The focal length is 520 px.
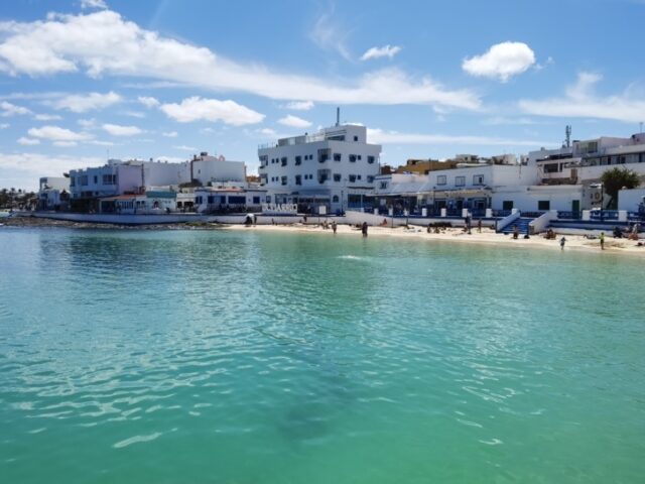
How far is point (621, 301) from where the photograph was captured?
80.3 feet

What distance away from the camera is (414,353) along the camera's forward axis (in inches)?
633

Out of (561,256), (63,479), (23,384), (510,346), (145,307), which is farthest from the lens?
(561,256)

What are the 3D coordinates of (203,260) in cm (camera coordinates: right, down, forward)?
(-933, 146, 4103)

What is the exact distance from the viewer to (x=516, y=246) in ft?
170

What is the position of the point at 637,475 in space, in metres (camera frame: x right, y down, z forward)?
(5.60, 4.15, 9.34)

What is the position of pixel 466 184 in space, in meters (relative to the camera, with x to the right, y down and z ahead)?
(20.26, -8.18, 74.06)

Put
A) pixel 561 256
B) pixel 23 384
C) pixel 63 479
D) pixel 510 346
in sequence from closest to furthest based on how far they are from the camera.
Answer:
pixel 63 479 < pixel 23 384 < pixel 510 346 < pixel 561 256

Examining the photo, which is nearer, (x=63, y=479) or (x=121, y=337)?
(x=63, y=479)

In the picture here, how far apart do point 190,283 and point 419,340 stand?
52.0ft

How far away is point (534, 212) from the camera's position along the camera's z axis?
2468 inches

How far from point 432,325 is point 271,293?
9.28m

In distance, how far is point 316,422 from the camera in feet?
37.2

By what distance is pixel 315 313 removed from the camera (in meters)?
21.9

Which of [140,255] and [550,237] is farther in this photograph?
[550,237]

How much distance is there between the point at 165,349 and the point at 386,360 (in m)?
6.85

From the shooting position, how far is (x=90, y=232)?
75688 millimetres

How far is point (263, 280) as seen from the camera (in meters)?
30.5

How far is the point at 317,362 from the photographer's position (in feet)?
50.3

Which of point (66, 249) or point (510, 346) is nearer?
point (510, 346)

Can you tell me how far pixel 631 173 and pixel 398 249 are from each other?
1248 inches

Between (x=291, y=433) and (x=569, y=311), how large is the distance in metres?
16.3

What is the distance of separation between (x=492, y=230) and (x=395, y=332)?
47497mm
